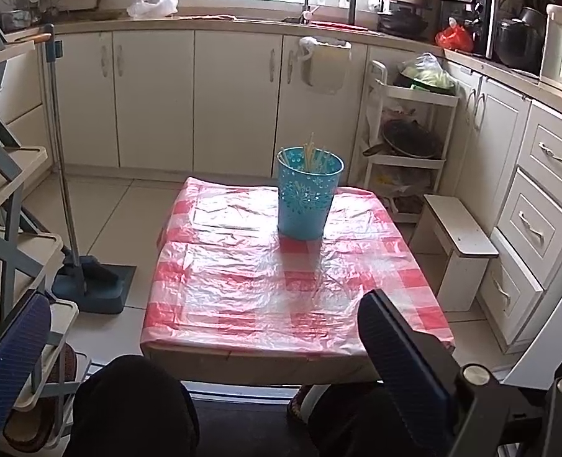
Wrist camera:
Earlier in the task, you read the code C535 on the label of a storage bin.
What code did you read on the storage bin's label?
The code on the storage bin's label was C535.
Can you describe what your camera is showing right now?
It shows a kitchen with pale cabinets and a table draped in a red-and-white checked cover, with a blue perforated container standing on it.
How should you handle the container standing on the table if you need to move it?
Grip it gently by its sides and keep it upright so that nothing inside spills out.
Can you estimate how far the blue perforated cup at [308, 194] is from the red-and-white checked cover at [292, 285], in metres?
0.176 m.
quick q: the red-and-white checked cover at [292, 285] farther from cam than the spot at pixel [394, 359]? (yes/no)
Yes.
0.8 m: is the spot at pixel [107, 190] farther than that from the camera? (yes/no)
Yes.
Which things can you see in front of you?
Table, checked cover, blue container, cabinets, shelf rack, stool, dustpan
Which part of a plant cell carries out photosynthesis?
The chloroplast
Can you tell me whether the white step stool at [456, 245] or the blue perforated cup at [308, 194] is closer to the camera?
The blue perforated cup.
